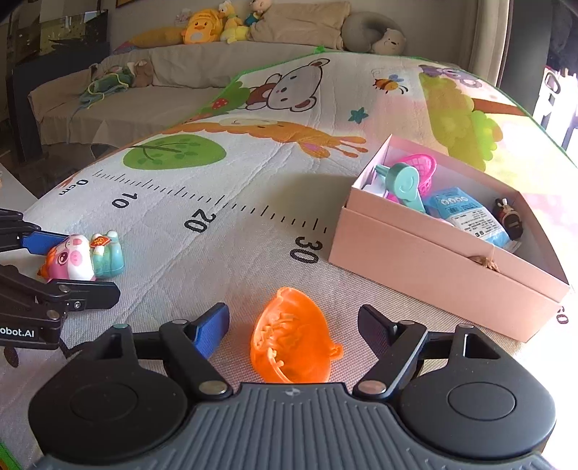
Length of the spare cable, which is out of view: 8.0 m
Question: what's the real distance the surface at x=366, y=209 to the teal toy near x=404, y=186
No need to be exact. Tell me briefly.
Answer: Roughly 0.06 m in a straight line.

Question: Report the depth value at the surface at x=164, y=88. No need to be exact. Tell me briefly.
Answer: Roughly 1.24 m.

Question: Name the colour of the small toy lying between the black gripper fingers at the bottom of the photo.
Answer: The small toy is orange.

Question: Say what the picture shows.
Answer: A black gripper reaches toward a small toy on a printed play mat, with an open box of items to the right, another gripper holding a colourful object at the left, and a sofa with plush toys in the background.

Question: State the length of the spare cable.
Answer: The spare cable is 8.0 m long.

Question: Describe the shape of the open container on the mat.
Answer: The open container is a rectangular box.

Question: Depth reading at the surface at x=202, y=290? No need to be exact. Tell me briefly.
Answer: Looks like 0.18 m.

Question: What's the distance to the teal toy near x=404, y=186 from the camera position? No need to be exact. Tell me briefly.
Answer: Approximately 0.21 m.

